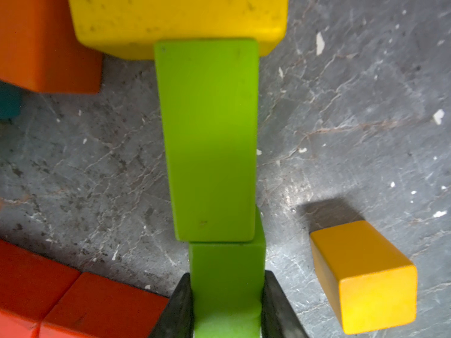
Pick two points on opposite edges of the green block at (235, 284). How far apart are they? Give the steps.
Actual size ≈ 2.9 cm
Endpoints: (191, 284), (263, 284)
Apparent size = 263 − 191 = 72 px
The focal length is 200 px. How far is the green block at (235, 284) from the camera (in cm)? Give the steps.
Distance = focal length × actual size / apparent size = 200 × 2.9 / 72 = 8.1 cm
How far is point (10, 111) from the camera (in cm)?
8.4
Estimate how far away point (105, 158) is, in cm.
9.3
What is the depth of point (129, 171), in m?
0.095
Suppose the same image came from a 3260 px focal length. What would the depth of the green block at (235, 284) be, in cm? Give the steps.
Distance = focal length × actual size / apparent size = 3260 × 2.9 / 72 = 131.3 cm
